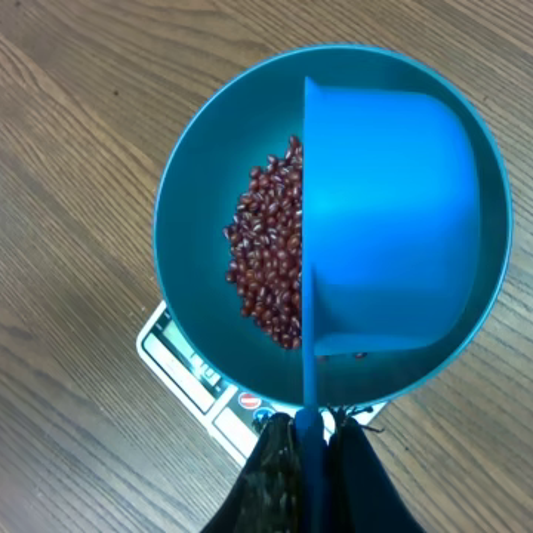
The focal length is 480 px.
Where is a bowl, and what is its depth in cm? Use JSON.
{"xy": [247, 119], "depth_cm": 25.6}
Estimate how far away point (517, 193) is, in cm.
29.6
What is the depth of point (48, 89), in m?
0.387
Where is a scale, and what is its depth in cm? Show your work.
Location: (224, 406)
Edge pixels: (152, 316), (254, 421)
Apparent span = √((254 − 152)² + (421 − 316)²) = 146 px
True span ≈ 10.0 cm
Distance = focal length × true span ÷ apparent span = 480 × 10.0 ÷ 146 = 32.9 cm
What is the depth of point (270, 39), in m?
0.344
